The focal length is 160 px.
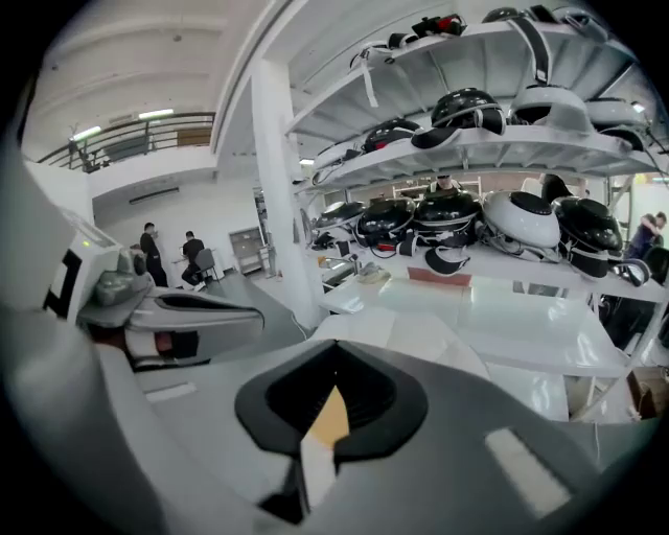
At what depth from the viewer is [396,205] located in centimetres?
77.2

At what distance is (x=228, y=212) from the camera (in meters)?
3.580

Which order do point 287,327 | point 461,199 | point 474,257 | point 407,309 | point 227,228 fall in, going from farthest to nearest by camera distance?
1. point 227,228
2. point 287,327
3. point 407,309
4. point 461,199
5. point 474,257

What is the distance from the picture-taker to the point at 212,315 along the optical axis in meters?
0.093

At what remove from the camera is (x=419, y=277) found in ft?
4.038

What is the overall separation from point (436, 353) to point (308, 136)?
1.453m

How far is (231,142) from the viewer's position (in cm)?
183.6

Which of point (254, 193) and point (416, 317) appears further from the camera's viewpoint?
point (254, 193)

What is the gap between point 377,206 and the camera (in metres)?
0.815

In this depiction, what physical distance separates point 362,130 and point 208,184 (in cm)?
414.9

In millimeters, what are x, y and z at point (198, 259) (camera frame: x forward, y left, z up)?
(2521, 2756, 83)

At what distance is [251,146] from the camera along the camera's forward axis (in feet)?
7.659

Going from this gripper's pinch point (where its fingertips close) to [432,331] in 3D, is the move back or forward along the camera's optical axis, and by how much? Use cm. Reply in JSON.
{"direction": "forward", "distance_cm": 38.6}

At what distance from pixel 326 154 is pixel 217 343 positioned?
95.3 cm

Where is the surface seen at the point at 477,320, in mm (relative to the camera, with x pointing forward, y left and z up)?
(636, -724, -294)

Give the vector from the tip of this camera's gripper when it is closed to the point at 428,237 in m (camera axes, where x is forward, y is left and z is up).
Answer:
(0.489, -0.379, 0.161)

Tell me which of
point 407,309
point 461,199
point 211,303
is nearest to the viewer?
point 211,303

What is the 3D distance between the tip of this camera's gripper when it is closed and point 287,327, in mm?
1477

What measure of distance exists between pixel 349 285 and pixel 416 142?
1.128 metres

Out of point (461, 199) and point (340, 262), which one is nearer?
point (461, 199)

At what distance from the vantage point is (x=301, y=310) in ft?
4.289

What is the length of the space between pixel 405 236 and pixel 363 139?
957 mm

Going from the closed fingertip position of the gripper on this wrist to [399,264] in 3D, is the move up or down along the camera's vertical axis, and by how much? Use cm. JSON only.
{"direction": "up", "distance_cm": 4.9}

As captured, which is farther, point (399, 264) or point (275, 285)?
point (275, 285)

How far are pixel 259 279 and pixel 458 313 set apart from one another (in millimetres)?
4009

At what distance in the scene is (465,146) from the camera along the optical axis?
33.4 cm

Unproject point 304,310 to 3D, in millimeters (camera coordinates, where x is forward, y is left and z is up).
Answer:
(1289, 279, -398)
